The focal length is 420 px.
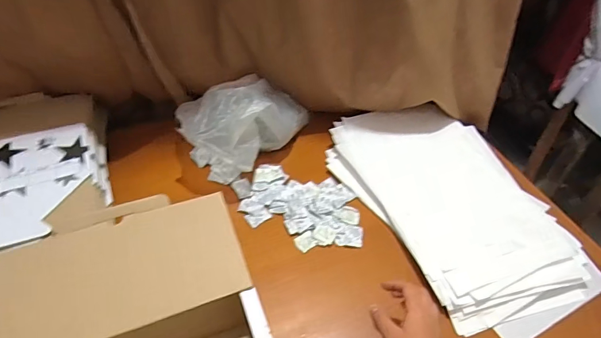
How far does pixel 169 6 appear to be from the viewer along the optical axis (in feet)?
2.224

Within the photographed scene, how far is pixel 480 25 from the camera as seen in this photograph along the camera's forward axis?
0.731 meters

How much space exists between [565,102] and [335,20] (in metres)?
0.647

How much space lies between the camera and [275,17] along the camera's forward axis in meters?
0.692

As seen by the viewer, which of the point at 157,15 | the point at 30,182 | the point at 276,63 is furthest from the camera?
the point at 276,63

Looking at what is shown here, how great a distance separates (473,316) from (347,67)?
1.468 feet

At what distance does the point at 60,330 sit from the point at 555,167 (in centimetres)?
171.4

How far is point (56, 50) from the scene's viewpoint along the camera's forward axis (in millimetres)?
713

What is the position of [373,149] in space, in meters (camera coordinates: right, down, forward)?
(0.141, -0.037, 0.812)

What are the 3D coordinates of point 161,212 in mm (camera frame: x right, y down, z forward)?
(-186, 59, 569)

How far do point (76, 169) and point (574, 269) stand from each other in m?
0.775

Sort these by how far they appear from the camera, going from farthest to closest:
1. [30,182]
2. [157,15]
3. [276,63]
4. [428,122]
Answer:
[428,122] → [276,63] → [157,15] → [30,182]

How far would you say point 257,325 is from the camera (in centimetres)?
48.3

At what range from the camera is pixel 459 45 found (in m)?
0.743

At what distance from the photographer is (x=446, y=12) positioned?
0.692m

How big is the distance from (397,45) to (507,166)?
1.046ft

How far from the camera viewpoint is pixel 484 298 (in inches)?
23.32

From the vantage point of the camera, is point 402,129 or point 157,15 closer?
point 157,15

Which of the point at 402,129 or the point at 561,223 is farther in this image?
the point at 402,129

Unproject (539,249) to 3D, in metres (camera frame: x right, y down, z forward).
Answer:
(0.356, 0.120, 0.625)

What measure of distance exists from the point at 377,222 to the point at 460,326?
0.198 meters

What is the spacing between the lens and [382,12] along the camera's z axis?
0.655 metres

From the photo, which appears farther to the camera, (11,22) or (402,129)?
(402,129)
